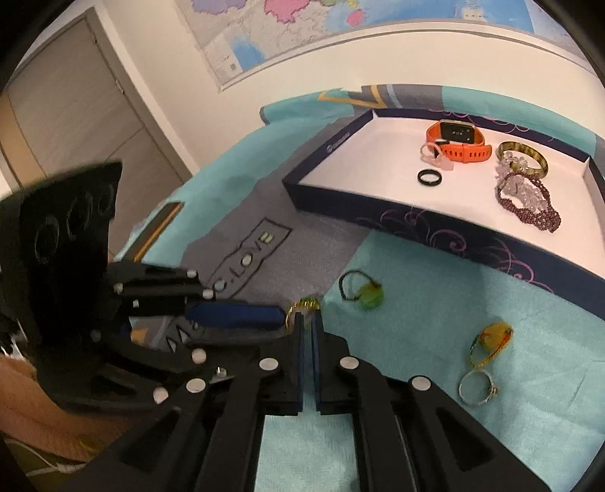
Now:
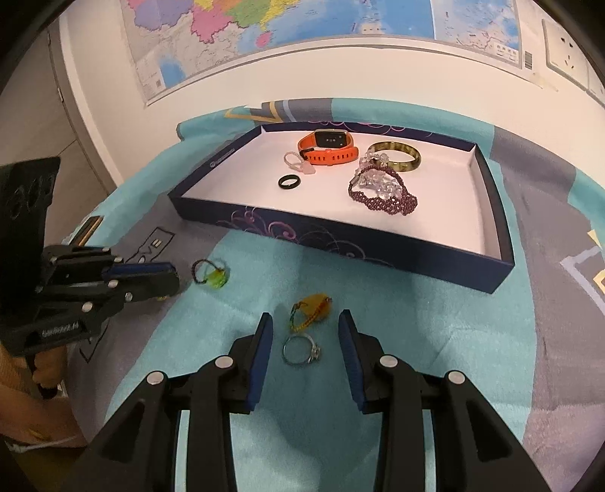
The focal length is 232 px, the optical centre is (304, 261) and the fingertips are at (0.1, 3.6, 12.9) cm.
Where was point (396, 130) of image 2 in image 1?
[520, 130]
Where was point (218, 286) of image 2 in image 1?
[373, 305]
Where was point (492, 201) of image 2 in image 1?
out of view
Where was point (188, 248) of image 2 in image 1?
[317, 248]
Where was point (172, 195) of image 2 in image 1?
[286, 181]
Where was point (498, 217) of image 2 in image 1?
out of view
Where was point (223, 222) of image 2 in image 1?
[364, 220]
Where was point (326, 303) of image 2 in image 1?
[509, 336]
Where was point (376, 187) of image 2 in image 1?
[522, 195]
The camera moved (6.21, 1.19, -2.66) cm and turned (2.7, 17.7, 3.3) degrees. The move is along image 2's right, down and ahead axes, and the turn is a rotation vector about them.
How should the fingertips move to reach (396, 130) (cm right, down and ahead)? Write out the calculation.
Same point in image 1: (520, 130)
Lens distortion: too large to triangulate
Estimated depth ≈ 22.8 cm
Right of the camera ≈ 11.0 cm
Down from the camera ≈ -15.7 cm
Offset = (right, down, depth) − fingertips = (11.0, -15.7, 22.8) − (0.1, 3.6, 12.9) = (10.9, -19.3, 9.9) cm
Between the fingers? no
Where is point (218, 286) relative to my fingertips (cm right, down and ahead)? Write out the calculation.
Same point in image 1: (373, 305)
Lens distortion: too large to triangulate
Estimated depth ≈ 15.7 cm
Right of the camera ≈ -6.1 cm
Down from the camera ≈ 1.8 cm
Offset = (right, down, depth) − fingertips = (-6.1, 1.8, 15.7) − (0.1, 3.6, 12.9) = (-6.2, -1.8, 2.8) cm
Between the fingers? no
